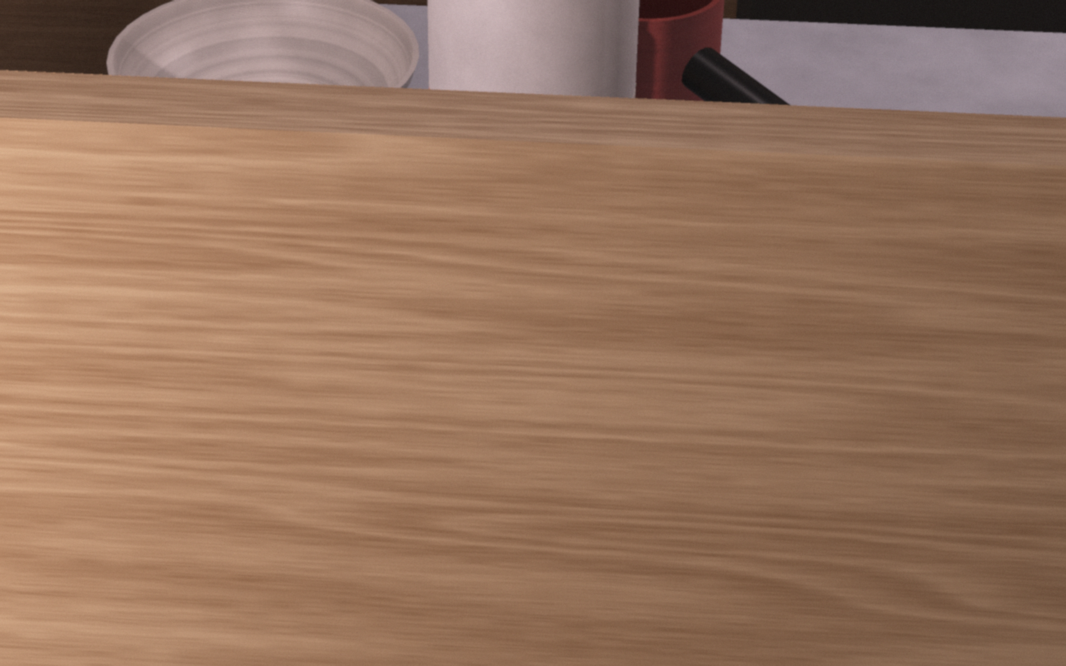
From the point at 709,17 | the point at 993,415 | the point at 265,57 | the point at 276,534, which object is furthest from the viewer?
the point at 265,57

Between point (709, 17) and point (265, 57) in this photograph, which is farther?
point (265, 57)

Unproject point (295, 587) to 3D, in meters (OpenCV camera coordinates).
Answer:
(-0.057, 0.061, 0.526)

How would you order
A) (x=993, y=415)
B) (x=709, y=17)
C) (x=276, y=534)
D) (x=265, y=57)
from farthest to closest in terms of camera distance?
(x=265, y=57)
(x=709, y=17)
(x=276, y=534)
(x=993, y=415)

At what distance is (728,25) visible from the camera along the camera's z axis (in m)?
1.32

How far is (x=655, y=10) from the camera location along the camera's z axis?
1.19m

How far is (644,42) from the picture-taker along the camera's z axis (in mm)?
1112

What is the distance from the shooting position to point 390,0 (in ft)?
10.40

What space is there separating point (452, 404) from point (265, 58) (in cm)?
79.4

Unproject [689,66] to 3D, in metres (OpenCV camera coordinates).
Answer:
(0.073, -0.124, 1.024)

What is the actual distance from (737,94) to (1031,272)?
0.56 metres

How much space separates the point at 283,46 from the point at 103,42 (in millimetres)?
1870

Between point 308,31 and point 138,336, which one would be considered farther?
point 308,31

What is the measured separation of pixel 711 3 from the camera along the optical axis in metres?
1.12

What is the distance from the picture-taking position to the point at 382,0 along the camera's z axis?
3171 mm

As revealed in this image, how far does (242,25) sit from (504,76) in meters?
0.41

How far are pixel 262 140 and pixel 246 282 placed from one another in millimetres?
36

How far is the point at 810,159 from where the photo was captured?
448mm

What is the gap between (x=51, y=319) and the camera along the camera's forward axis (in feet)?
1.59

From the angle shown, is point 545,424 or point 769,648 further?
point 769,648

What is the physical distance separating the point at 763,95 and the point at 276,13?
36.5 centimetres

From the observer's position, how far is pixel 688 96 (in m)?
1.14

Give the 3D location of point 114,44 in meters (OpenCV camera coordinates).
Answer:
(-0.227, -0.157, 1.196)
